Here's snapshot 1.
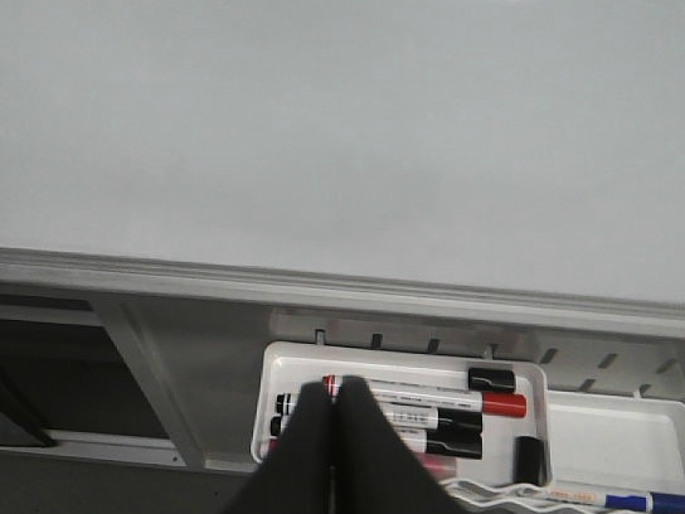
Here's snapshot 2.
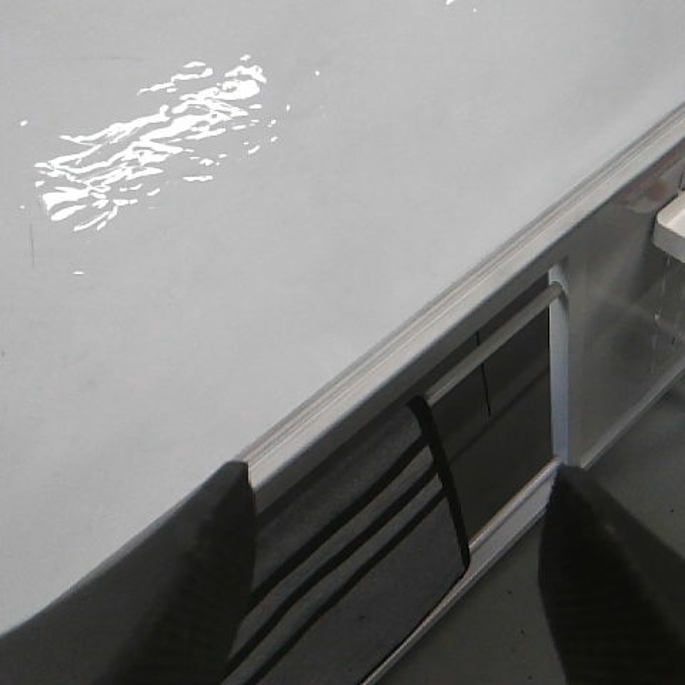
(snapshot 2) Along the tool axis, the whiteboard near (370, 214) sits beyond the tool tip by 24.1 cm.
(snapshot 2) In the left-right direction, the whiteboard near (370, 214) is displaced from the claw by 1.1 cm to the left.
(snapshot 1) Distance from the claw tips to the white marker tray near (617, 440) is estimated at 41.4 cm.
